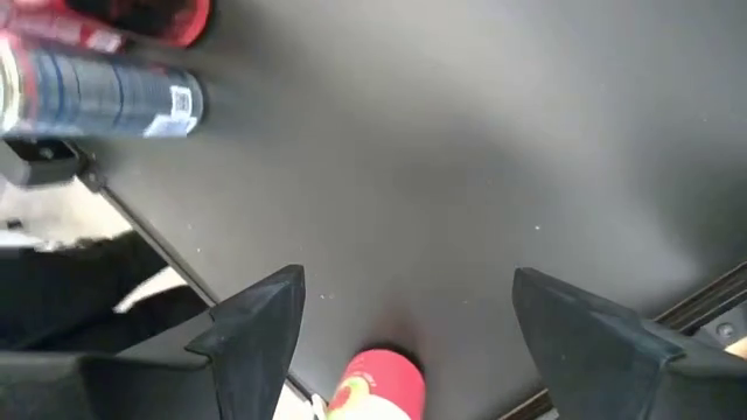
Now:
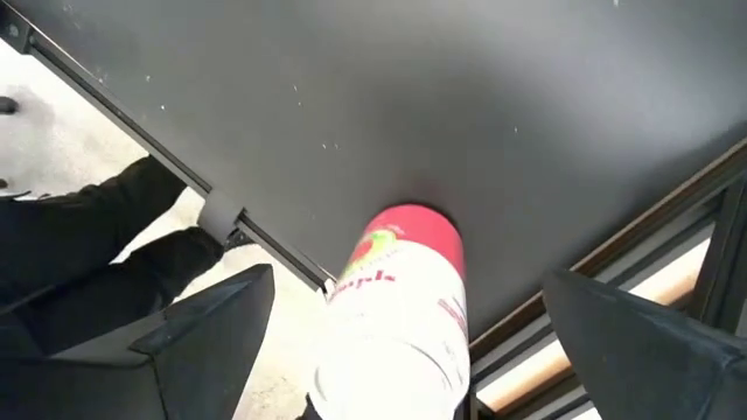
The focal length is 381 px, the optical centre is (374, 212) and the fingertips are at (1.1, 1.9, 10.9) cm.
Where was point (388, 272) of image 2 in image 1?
out of view
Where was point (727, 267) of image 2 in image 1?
out of view
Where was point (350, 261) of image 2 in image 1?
[331, 408]
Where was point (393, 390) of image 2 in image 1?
out of view
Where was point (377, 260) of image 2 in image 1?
[352, 414]
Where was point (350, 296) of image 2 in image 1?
out of view
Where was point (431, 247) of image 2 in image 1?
[397, 406]
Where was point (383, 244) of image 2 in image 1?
[358, 396]
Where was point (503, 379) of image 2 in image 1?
out of view
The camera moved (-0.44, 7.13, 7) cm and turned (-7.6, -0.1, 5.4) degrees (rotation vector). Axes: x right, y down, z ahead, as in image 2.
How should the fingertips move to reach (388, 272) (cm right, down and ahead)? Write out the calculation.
Match in image 1: out of view, so can't triangulate
Estimated depth ≈ 17.1 cm
Right of the camera = (x - centre x) × depth / focal length = (388 - 374) × 17.1 / 381 = 0.6 cm
Down from the camera = (y - centre y) × depth / focal length = (272 - 212) × 17.1 / 381 = 2.7 cm
From the fingertips = (right, down, depth) - fingertips = (0.6, 2.7, 17.1) - (1.1, 1.9, 10.9) = (-0.5, 0.8, 6.2) cm
Would closing now pinch that exact spot? no
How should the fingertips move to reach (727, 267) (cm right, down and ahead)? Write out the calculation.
Match in image 1: out of view, so can't triangulate
Estimated depth ≈ 19.7 cm
Right of the camera ≈ 18.5 cm
Down from the camera ≈ 2.9 cm
From the fingertips = (right, down, depth) - fingertips = (18.5, 2.9, 19.7) - (1.1, 1.9, 10.9) = (17.4, 1.0, 8.8) cm
Would closing now pinch that exact spot? no
